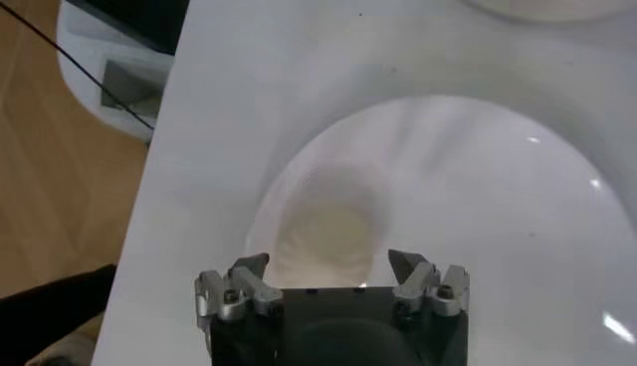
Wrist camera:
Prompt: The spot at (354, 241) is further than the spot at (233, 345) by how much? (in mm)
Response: ~151 millimeters

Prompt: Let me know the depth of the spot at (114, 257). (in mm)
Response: ~1072 millimeters

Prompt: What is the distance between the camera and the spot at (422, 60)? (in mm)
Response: ~293 millimeters

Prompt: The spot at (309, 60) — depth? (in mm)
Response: ~299 millimeters

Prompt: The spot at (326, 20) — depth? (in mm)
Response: ~300 millimeters

